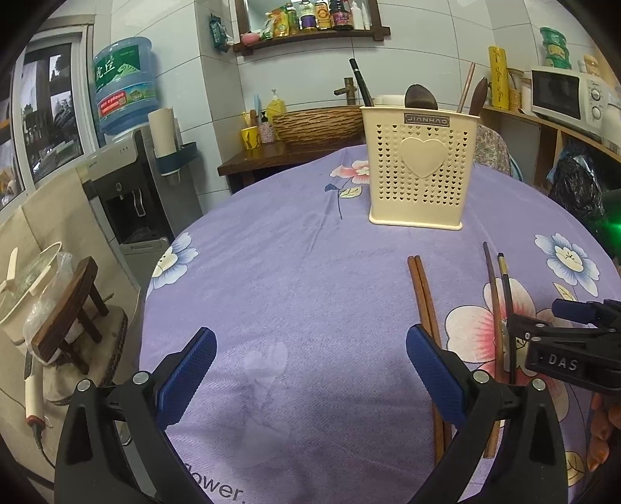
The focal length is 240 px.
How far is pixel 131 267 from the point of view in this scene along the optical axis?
2.744 ft

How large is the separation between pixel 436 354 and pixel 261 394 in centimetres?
12.4

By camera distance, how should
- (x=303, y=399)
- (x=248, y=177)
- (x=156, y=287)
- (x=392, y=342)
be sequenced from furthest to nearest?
(x=248, y=177) > (x=156, y=287) > (x=392, y=342) > (x=303, y=399)

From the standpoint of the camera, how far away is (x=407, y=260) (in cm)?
24.3

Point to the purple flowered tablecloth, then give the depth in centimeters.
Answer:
[291,252], 28.0 centimeters

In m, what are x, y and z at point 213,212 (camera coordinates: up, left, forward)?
(0.085, 0.176, 0.397)

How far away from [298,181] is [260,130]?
0.713m

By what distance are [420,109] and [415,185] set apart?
95 millimetres

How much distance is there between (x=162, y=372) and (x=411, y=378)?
5.98 inches

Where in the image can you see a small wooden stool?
[73, 310]

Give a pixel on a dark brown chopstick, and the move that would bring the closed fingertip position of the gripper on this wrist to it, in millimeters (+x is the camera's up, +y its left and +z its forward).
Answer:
(495, 300), offset (-4, -176, 45)

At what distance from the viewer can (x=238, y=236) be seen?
0.327m

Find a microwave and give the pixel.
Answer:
(562, 96)

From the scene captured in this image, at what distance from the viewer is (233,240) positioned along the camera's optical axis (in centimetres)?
31.8

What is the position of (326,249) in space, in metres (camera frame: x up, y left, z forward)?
(0.012, -0.017, 0.274)

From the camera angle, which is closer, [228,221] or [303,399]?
[303,399]

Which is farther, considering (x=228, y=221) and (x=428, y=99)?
(x=228, y=221)

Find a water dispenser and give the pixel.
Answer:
(128, 193)

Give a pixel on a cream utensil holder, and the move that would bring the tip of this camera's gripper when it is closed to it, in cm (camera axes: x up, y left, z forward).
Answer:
(421, 170), offset (13.9, -12.9, 11.4)

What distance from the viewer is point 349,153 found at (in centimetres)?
56.1

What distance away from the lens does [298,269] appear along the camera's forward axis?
25.4cm

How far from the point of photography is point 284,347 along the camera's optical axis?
0.590ft

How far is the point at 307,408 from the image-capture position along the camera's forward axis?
137 millimetres
